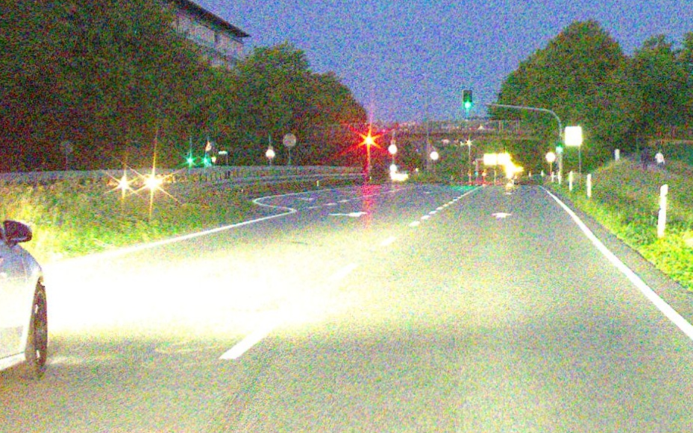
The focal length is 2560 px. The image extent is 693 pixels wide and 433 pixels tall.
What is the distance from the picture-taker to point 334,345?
778 inches

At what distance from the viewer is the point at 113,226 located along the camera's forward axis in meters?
43.0

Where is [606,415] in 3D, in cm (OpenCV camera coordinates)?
(150, 114, 1476)

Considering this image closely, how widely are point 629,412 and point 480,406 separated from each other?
93 cm

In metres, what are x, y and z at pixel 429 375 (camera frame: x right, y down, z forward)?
(0.56, 1.07, 17.34)

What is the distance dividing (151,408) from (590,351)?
5444 mm

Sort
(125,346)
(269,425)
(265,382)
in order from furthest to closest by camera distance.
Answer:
(125,346) > (265,382) > (269,425)

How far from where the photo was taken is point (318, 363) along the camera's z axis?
18142 mm

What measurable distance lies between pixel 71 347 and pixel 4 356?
4.43m

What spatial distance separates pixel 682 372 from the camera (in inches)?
699

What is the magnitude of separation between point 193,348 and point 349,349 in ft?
3.89

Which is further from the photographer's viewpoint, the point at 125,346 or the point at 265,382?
the point at 125,346

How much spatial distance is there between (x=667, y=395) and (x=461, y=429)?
96.4 inches

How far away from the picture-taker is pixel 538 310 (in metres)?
24.9

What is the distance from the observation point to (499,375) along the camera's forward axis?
17.3 m

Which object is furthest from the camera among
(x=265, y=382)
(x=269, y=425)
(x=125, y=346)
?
(x=125, y=346)

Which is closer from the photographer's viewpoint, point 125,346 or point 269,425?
point 269,425

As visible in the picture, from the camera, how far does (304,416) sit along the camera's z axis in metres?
14.6

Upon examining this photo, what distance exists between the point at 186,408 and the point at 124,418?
0.54 m

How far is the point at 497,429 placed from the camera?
14.1 metres

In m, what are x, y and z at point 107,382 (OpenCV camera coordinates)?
(-1.55, 1.07, 16.70)

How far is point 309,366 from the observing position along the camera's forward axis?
18.1 meters
